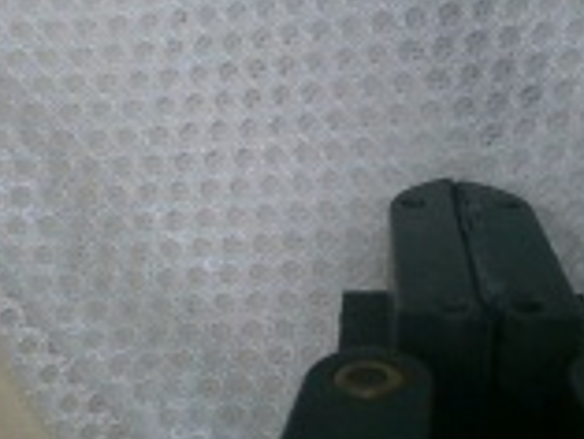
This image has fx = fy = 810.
The estimated depth of the spot at (292, 154) from the camera is 98 mm.
In the real scene, the spot at (128, 128) and the spot at (98, 1) are separated by 19 mm, point to point.
Between the spot at (98, 1) and the spot at (321, 228), the greater distance from the camera belongs to the spot at (98, 1).
In this image, the depth of the spot at (217, 46) is roughly 103 mm.
The distance of the spot at (50, 9) from the spot at (180, 336) is about 51 mm.
Measured in 3D, the distance from the spot at (321, 228) to the spot at (292, 154) is 10 mm.
